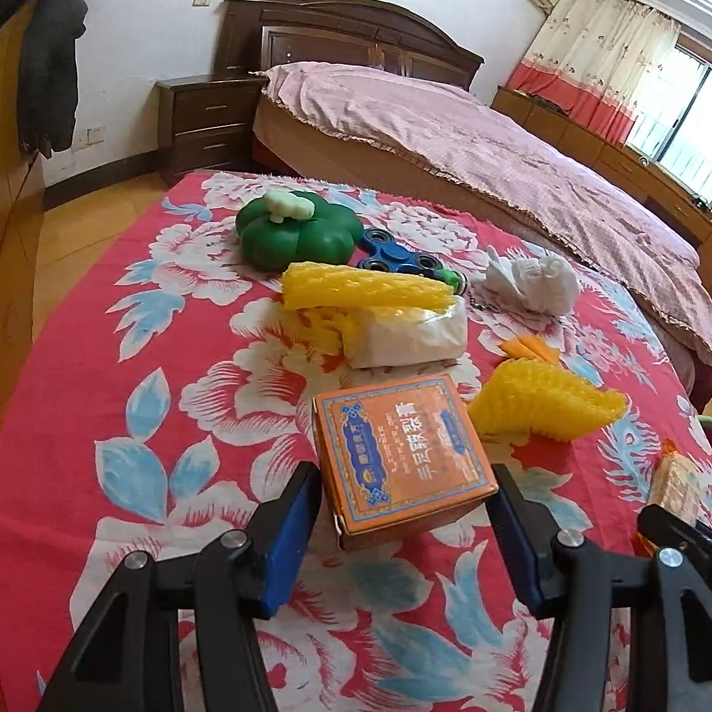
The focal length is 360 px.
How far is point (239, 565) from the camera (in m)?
0.069
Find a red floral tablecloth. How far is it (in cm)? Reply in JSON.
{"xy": [119, 400], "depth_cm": 13.4}
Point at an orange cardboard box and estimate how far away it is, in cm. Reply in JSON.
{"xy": [402, 450], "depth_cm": 10.6}
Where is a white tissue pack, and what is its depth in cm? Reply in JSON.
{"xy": [410, 337], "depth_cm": 18.6}
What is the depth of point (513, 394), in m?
0.146
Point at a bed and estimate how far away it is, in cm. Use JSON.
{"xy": [468, 145], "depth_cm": 89.7}
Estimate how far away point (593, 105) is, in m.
2.141
